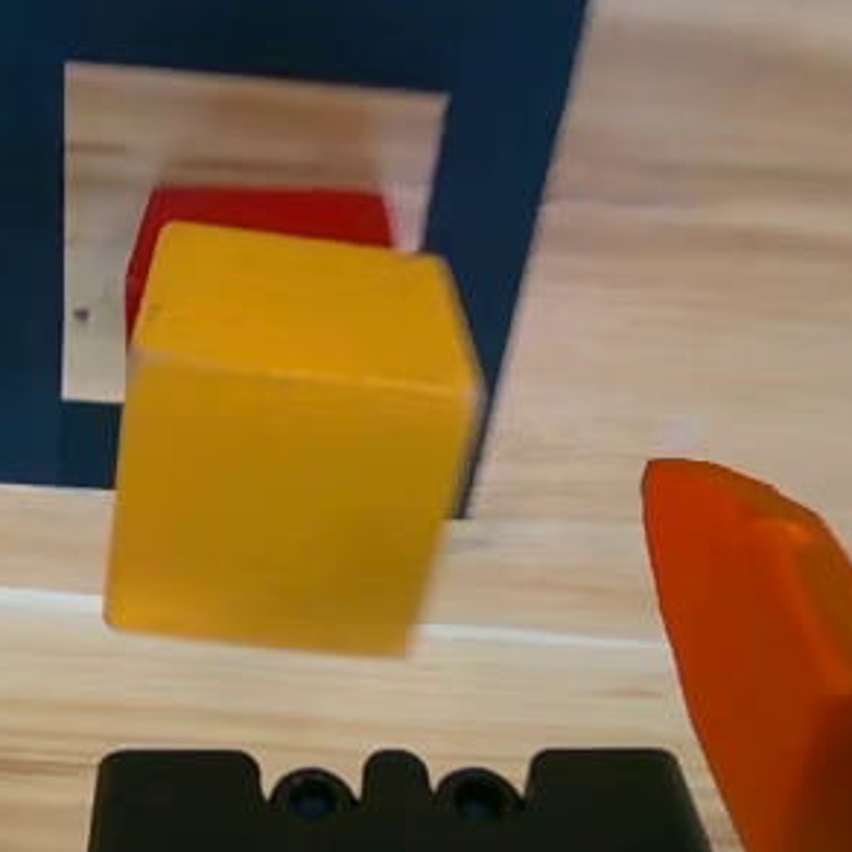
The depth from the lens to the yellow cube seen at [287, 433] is 12.6cm.
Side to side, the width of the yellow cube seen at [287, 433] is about 3.8cm.
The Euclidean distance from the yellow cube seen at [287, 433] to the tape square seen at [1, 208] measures 9.4cm.
